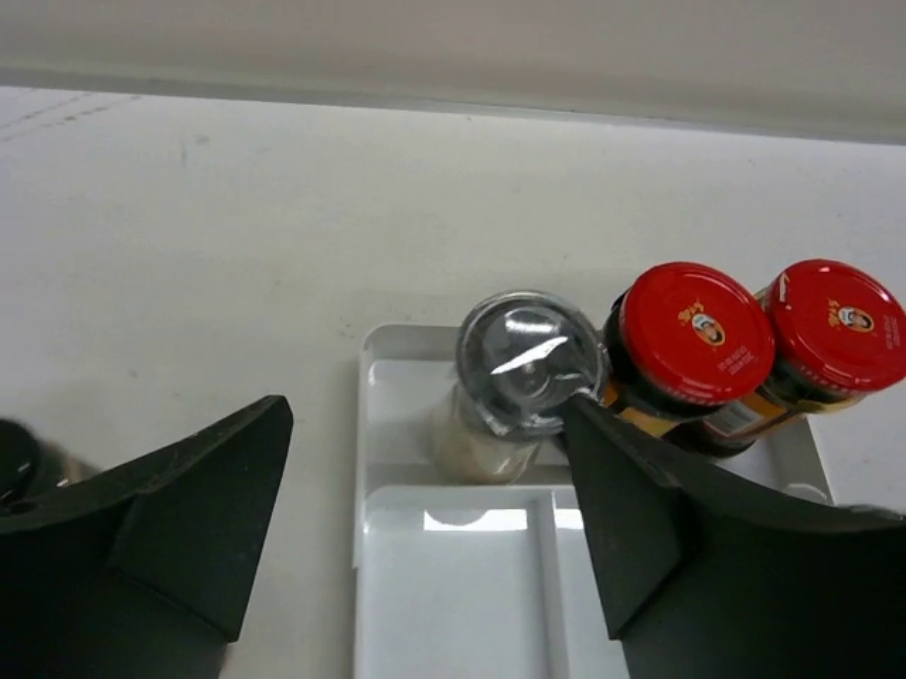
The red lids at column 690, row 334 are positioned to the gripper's right.
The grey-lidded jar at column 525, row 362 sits 3.1 inches from the gripper's fingertips.
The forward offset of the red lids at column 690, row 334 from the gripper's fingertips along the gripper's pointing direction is 2.7 inches.
